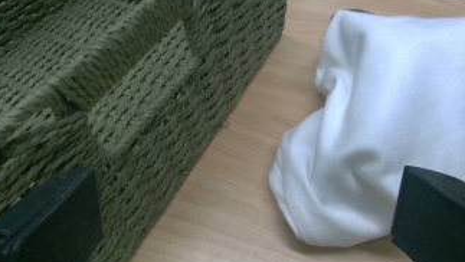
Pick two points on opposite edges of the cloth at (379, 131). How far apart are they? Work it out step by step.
True size: about 13.7 cm
Edges: (374, 238), (386, 16)
Size in the image = sqrt((386 - 374)^2 + (238 - 16)^2) = 222 px
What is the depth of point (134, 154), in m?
0.16
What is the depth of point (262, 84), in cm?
27.5
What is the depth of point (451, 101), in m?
0.17
